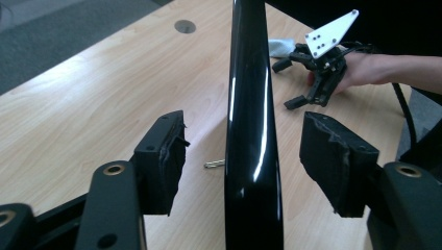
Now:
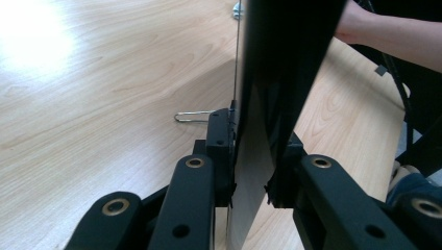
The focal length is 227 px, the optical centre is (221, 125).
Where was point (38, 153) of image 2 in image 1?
hidden
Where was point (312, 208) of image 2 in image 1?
on the gripper
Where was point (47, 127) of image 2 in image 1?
hidden
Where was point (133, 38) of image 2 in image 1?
[158, 94]
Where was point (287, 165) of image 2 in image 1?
on the gripper
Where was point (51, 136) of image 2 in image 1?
hidden
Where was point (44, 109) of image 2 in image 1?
hidden
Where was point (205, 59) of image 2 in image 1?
[220, 102]
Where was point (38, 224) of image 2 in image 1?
out of view
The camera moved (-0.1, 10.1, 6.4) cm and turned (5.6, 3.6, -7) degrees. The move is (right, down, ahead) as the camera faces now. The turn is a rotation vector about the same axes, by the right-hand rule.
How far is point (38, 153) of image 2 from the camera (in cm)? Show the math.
Same point in image 1: hidden, so can't triangulate
Depth by eye ≈ 21.3 cm
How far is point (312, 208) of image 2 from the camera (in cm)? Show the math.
Same point in image 1: it moves with the camera, so can't triangulate
Depth by eye ≈ 7.2 cm
